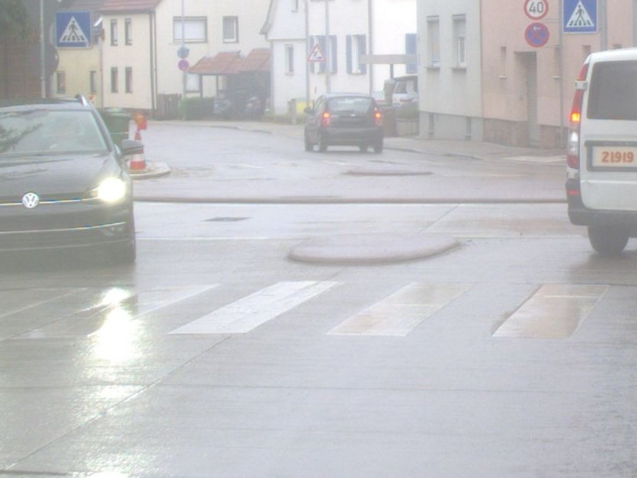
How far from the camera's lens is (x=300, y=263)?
72.4 ft

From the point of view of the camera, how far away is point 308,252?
76.4 feet

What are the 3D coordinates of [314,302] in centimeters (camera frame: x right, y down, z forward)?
(-3, 44, 1834)

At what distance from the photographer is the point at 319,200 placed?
30.0m

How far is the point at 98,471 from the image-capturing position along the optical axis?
427 inches

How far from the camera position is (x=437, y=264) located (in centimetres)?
2201

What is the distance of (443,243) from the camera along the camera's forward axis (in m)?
23.3

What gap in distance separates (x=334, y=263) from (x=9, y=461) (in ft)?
35.9

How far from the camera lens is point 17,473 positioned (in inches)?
419

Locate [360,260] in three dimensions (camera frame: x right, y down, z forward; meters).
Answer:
(0.36, 0.18, 21.83)

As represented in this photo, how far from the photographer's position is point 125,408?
1288 cm

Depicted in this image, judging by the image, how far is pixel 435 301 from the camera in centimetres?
1833

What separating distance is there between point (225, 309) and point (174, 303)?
2.53 ft

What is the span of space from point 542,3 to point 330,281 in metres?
38.4

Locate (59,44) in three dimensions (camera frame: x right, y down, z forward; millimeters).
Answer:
(-5006, -3735, 50624)

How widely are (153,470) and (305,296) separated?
8.08m
